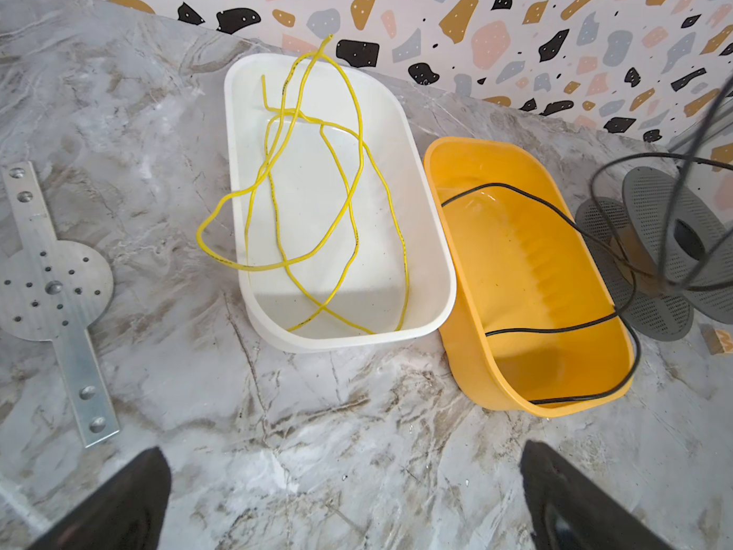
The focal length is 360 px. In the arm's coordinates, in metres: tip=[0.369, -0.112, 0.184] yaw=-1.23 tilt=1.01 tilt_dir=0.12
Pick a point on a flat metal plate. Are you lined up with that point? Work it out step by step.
Flat metal plate: pixel (53, 287)
Going straight down, the gripper lands at: (256, 478)
Offset right in the image ≈ -0.146 m
Offset up in the image ≈ 0.106 m
Image right, in the arm's axes = (cos(yaw), sin(yaw)) = (cos(-1.23), sin(-1.23)) = (0.334, -0.942)
Image up, in the arm's axes = (-sin(yaw), cos(yaw)) = (0.942, 0.334)
Move = offset right · image right + offset up · image up = -0.146 · (0.334, -0.942) + 0.106 · (0.942, 0.334) = (0.051, 0.173) m
New position = tip + move = (0.369, -0.112) + (0.051, 0.173) = (0.420, 0.061) m
Length of the move = √(0.051² + 0.173²) = 0.180 m
Lined up (within 0.02 m)? 0.180 ≥ 0.02, so no
